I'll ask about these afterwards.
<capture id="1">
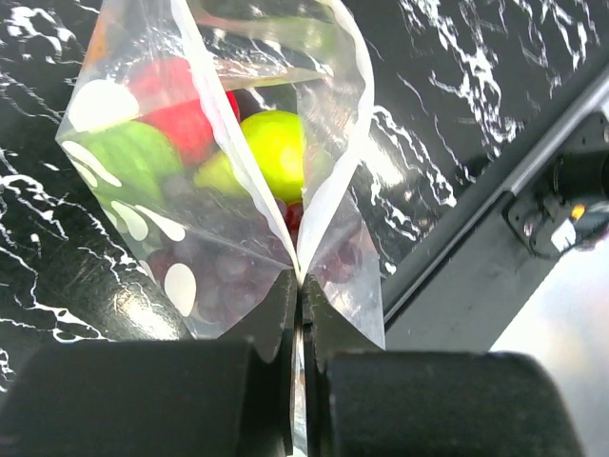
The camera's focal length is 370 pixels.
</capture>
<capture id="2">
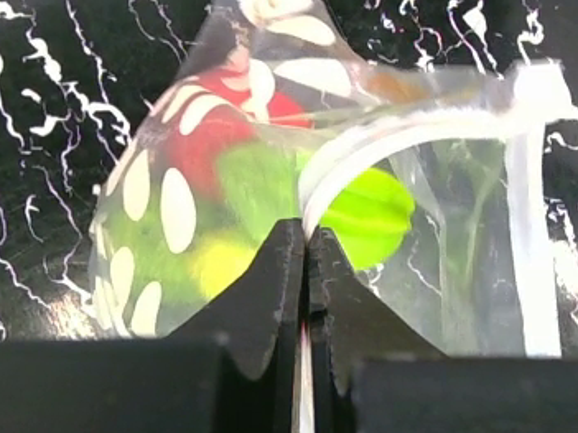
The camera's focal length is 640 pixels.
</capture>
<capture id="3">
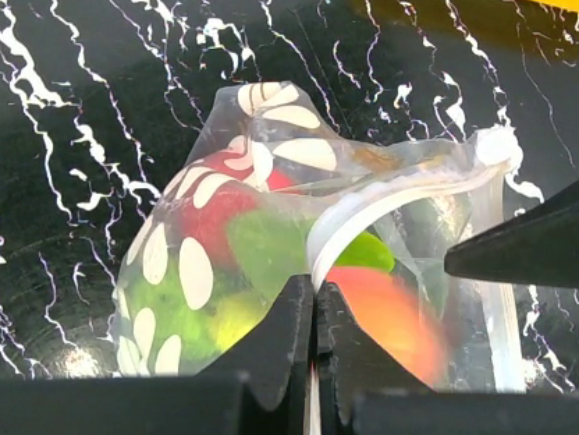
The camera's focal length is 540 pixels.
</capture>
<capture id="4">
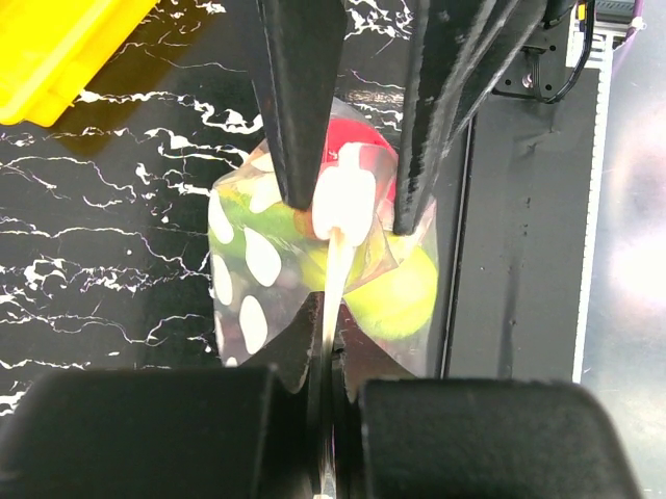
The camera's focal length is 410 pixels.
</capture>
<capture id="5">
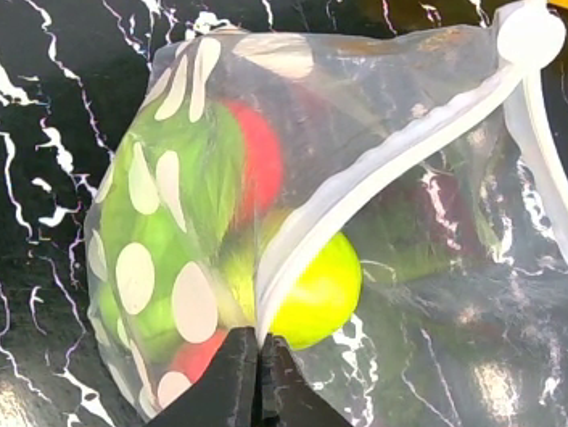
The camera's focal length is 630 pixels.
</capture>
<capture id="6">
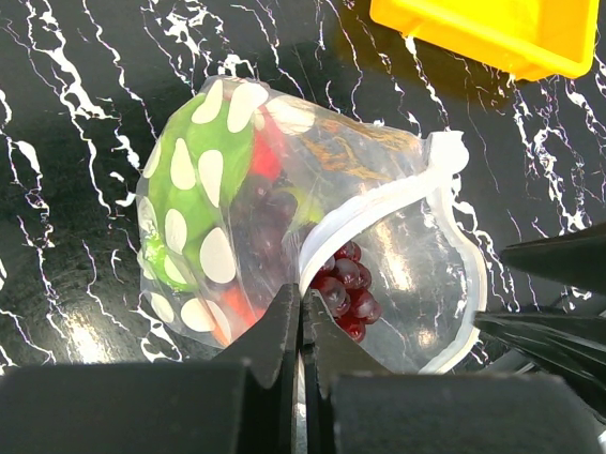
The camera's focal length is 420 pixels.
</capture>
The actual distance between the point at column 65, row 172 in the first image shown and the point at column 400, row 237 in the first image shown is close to 12.6 inches.
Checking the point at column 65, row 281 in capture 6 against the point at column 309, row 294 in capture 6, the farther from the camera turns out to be the point at column 65, row 281 in capture 6.
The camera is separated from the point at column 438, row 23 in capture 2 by 16.3 inches.
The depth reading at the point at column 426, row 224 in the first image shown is 16.0 inches.
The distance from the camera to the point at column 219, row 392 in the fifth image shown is 4.0 inches.
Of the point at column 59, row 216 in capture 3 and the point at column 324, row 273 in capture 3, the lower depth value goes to the point at column 324, row 273 in capture 3.
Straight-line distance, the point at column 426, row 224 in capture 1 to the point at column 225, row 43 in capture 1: 10.7 inches.
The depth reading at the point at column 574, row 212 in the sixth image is 19.8 inches.
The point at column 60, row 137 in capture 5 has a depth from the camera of 14.6 inches.
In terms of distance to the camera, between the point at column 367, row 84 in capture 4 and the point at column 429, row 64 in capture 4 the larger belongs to the point at column 367, row 84 in capture 4.
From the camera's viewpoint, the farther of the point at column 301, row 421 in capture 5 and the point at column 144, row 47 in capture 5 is the point at column 144, row 47 in capture 5.
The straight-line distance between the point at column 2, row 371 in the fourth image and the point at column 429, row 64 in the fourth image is 19.7 inches.
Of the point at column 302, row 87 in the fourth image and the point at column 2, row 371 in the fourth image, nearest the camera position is the point at column 302, row 87 in the fourth image.
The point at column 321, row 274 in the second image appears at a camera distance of 4.4 inches.
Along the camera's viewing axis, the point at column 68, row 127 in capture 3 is 14.8 inches out.
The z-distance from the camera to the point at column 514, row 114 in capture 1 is 17.1 inches.
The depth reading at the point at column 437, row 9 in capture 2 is 16.3 inches.
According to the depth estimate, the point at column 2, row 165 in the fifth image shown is 14.2 inches from the camera.
